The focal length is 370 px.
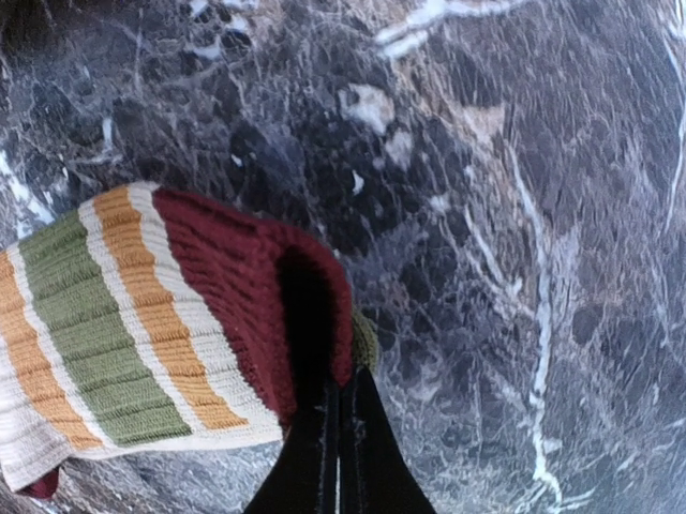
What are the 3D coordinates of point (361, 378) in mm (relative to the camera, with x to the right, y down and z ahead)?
(6, 24, 71)

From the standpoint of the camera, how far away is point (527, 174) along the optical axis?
0.104 meters

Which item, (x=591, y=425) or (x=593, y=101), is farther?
(x=591, y=425)

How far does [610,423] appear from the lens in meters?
0.129

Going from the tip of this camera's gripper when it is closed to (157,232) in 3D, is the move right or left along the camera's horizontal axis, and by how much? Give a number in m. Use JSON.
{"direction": "left", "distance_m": 0.050}

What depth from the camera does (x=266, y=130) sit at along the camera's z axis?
3.93 inches

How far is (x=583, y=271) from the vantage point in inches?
4.40

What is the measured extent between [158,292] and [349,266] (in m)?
0.057

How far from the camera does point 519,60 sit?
0.096 m

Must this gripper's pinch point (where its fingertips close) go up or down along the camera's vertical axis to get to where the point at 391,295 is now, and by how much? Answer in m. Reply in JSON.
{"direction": "up", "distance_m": 0.019}

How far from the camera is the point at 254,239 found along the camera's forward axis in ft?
0.260

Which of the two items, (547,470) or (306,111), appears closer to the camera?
(306,111)

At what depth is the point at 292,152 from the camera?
10.2 centimetres

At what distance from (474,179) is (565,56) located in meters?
0.060

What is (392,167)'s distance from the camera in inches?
4.06

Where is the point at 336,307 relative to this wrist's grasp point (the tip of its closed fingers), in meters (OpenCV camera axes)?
(0.000, -0.019, 0.001)

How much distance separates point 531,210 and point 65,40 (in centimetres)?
17.0

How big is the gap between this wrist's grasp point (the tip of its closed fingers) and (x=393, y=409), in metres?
0.050

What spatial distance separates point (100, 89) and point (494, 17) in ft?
0.426

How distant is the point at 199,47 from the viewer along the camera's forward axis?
9.4 cm

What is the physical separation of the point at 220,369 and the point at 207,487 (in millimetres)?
70

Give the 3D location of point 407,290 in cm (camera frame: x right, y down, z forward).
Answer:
(2.3, 1.0, 11.1)

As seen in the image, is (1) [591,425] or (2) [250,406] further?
(1) [591,425]

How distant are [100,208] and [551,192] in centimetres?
14.2

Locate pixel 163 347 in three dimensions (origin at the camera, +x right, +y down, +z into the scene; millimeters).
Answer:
(-51, 27, 102)
